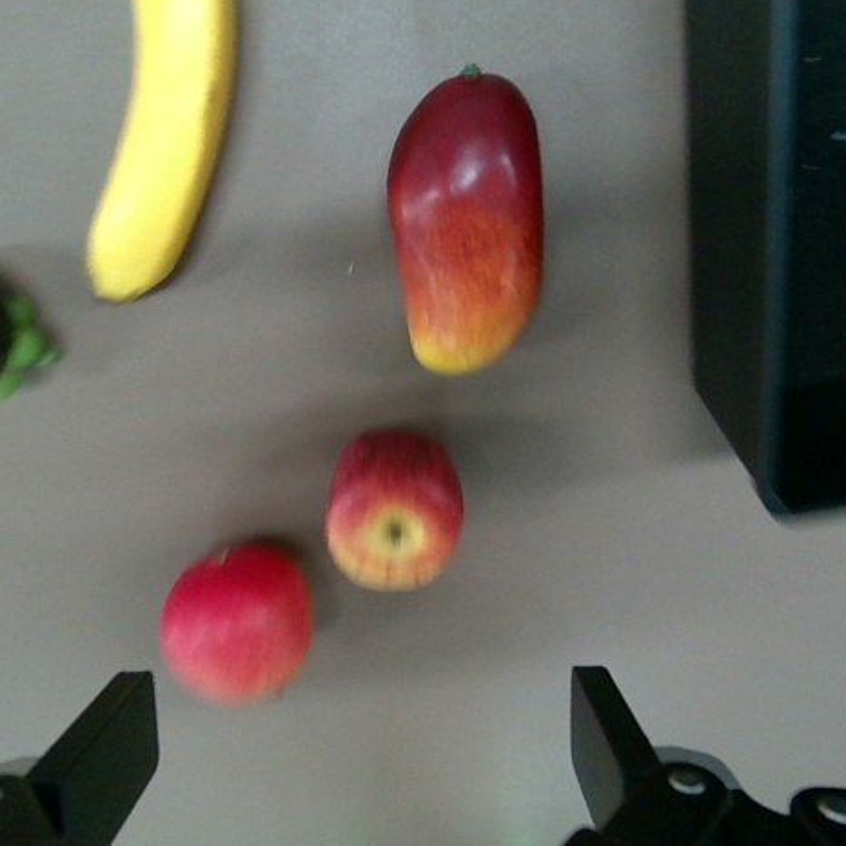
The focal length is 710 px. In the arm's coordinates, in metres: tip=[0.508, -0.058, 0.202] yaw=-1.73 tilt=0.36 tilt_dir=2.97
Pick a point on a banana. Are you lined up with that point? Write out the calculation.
Banana: pixel (162, 169)
Spot straight below the gripper: (390, 364)
Error right in the image ≈ -0.087 m
Error up in the image ≈ 0.098 m
Image right, in the arm's axes = (cos(yaw), sin(yaw)) = (cos(-1.73), sin(-1.73)) = (-0.159, -0.987)
Image up, in the arm's axes = (-sin(yaw), cos(yaw)) = (0.987, -0.159)
Move = error right · image right + error up · image up = -0.087 · (-0.159, -0.987) + 0.098 · (0.987, -0.159) = (0.111, 0.070) m
Target = tip + move = (0.508, -0.058) + (0.111, 0.070) = (0.619, 0.012) m
Distance to move = √(0.111² + 0.070²) = 0.131 m
Lined up (within 0.02 m)? 0.131 ≥ 0.02, so no
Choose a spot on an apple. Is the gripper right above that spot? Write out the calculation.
Apple: pixel (396, 492)
Spot straight below the gripper: (390, 364)
Error right in the image ≈ 0.002 m
Error up in the image ≈ -0.039 m
Image right, in the arm's axes = (cos(yaw), sin(yaw)) = (cos(-1.73), sin(-1.73)) = (-0.159, -0.987)
Image up, in the arm's axes = (-sin(yaw), cos(yaw)) = (0.987, -0.159)
Move = error right · image right + error up · image up = 0.002 · (-0.159, -0.987) + (-0.039) · (0.987, -0.159) = (-0.039, 0.004) m
Target = tip + move = (0.508, -0.058) + (-0.039, 0.004) = (0.469, -0.054) m
Distance to move = √((-0.039)² + 0.004²) = 0.039 m
Lined up (within 0.02 m)? 0.039 ≥ 0.02, so no
